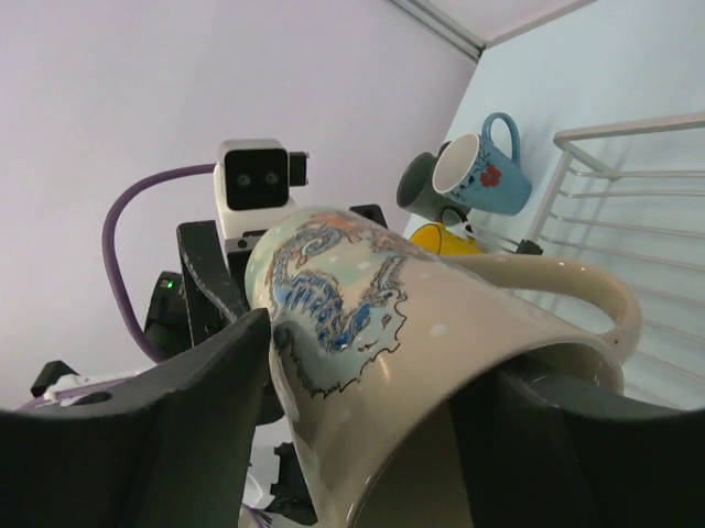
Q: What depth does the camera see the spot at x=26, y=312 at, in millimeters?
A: ~693 millimeters.
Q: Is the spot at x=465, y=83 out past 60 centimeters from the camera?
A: Yes.
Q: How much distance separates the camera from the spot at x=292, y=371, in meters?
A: ~0.129 meters.
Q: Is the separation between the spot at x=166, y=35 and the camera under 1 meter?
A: Yes.
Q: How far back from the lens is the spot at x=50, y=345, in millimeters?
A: ~715 millimeters.
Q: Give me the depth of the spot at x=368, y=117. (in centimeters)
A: ~80.7 centimeters.
